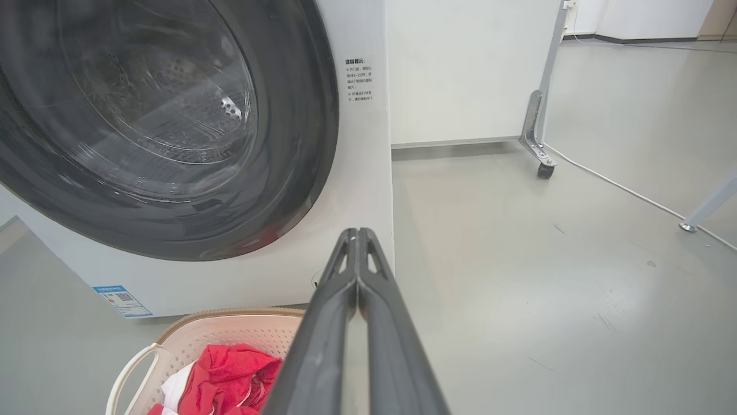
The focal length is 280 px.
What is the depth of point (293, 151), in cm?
35.9
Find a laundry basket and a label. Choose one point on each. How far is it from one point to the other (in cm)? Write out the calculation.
Laundry basket: at (262, 327), depth: about 46.2 cm
Label: at (359, 70), depth: about 32.3 cm
Gap in the image plane: about 37.9 cm
Depth gap = 46.2 - 32.3 = 13.9 cm
Distance = sqrt(gap in the image plane^2 + depth gap^2) = sqrt(37.9^2 + 13.9^2) = 40.4 cm
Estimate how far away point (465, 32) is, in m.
0.80
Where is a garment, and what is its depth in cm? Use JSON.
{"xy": [231, 376], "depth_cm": 43.2}
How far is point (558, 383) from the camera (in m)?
0.45
